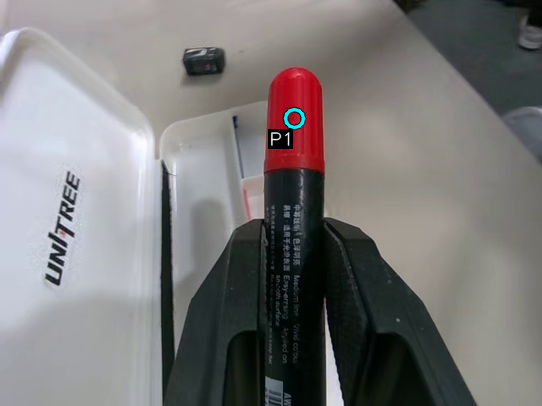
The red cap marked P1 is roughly 1.7 cm across.
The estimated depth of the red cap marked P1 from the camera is 9.7 cm.
